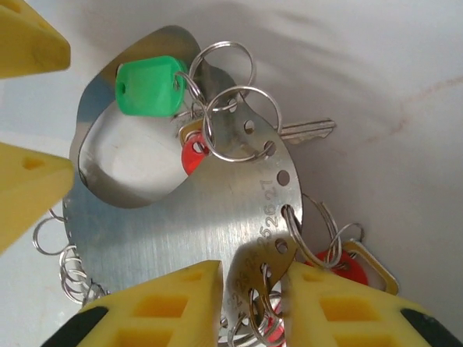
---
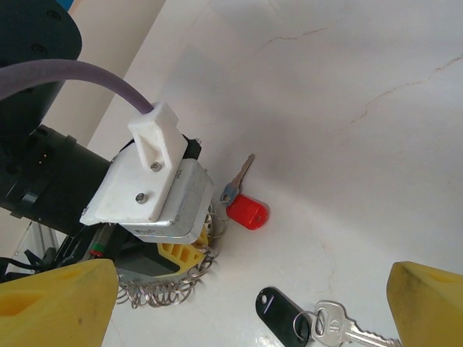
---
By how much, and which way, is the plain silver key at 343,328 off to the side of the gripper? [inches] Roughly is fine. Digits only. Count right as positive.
+2

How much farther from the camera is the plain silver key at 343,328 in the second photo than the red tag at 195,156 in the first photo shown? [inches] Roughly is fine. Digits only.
2

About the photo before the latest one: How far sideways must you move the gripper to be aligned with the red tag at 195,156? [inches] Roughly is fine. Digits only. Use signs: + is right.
-1

